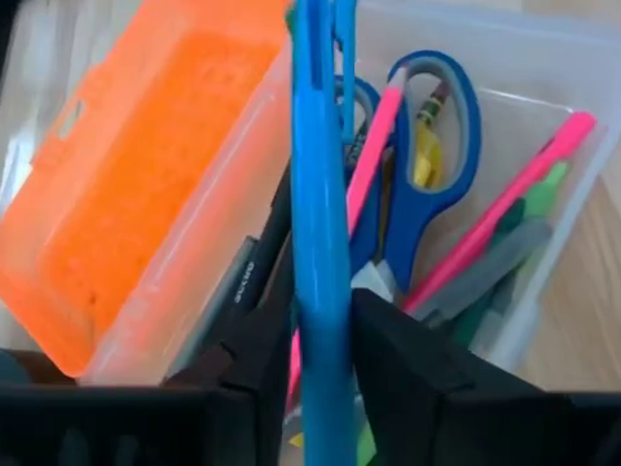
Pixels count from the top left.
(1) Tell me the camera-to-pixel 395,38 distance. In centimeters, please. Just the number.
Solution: 19.0
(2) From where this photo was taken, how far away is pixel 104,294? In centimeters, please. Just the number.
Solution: 23.2
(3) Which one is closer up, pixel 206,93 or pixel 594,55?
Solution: pixel 594,55
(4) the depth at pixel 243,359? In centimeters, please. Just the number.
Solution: 6.7
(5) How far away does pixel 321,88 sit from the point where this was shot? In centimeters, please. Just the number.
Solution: 10.8
